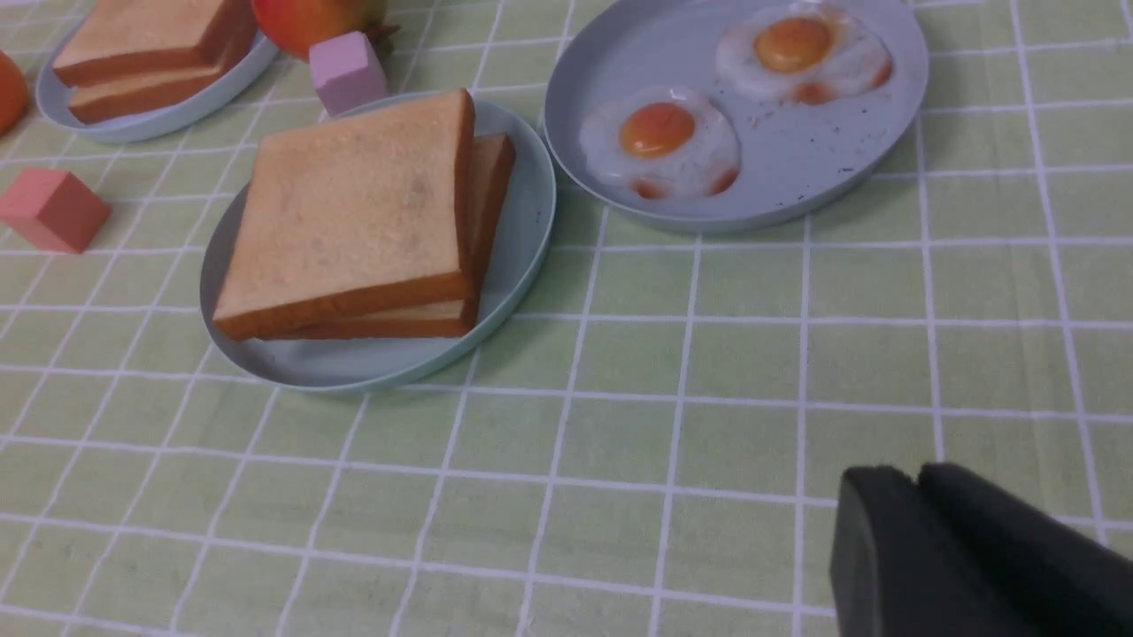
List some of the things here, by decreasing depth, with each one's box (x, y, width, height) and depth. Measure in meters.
- orange fruit: [0, 51, 28, 84], 0.565 m
- gray plate: [35, 24, 244, 119], 0.559 m
- bread slice: [69, 16, 189, 109], 0.529 m
- pink block: [0, 168, 111, 86], 0.458 m
- pink block: [309, 31, 80, 86], 0.452 m
- bread slice: [286, 134, 229, 205], 0.409 m
- fried egg: [716, 0, 176, 105], 0.406 m
- gray plate: [200, 98, 357, 293], 0.404 m
- fried egg: [580, 87, 160, 112], 0.398 m
- gray plate: [544, 0, 385, 233], 0.382 m
- bread slice: [213, 89, 261, 252], 0.369 m

